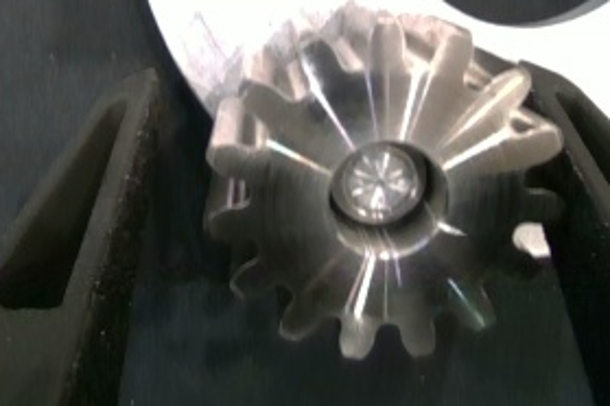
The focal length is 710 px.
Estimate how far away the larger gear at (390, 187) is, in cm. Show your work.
Physical size ≈ 4.8 cm
Edges: (211, 160), (555, 212)
Size in pixels = √((555 − 211)² + (212 − 160)²) = 348 px
Depth = focal length × physical size / size in pixels = 710 × 4.8 / 348 = 9.8 cm
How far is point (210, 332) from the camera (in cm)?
14.6
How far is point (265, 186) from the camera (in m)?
0.098
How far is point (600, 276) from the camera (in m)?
0.089
